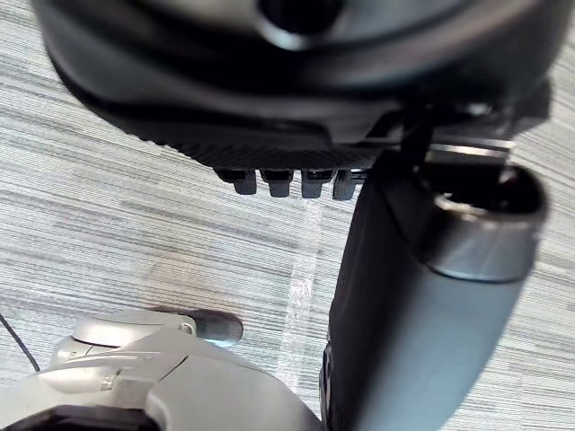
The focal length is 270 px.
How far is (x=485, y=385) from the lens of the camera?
25.69 inches

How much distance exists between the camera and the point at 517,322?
0.70m

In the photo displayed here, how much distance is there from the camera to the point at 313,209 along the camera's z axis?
583 mm

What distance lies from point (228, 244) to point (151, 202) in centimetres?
16.1

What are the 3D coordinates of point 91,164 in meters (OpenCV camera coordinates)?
(-0.373, -0.114, 0.483)

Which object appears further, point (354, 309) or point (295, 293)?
point (295, 293)

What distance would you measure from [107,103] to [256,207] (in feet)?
1.66

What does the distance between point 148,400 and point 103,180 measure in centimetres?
55.2

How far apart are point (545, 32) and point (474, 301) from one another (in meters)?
0.04

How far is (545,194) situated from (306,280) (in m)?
0.53

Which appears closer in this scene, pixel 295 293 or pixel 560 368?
pixel 295 293

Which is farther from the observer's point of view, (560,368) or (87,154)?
(560,368)

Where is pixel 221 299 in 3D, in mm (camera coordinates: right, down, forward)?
(-147, 137, 511)

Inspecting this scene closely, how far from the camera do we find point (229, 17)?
0.123 ft

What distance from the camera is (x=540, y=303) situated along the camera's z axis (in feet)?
2.42

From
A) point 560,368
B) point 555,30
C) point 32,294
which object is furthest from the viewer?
point 560,368

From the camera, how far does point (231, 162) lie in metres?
0.07

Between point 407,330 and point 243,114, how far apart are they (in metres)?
0.04

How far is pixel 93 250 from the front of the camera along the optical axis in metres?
0.47

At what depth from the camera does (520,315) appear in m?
0.71

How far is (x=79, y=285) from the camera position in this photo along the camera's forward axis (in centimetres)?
46.1

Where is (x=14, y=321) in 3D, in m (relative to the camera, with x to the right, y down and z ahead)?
(-0.475, 0.158, 0.438)

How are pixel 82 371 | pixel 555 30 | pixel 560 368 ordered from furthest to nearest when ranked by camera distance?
pixel 560 368
pixel 82 371
pixel 555 30
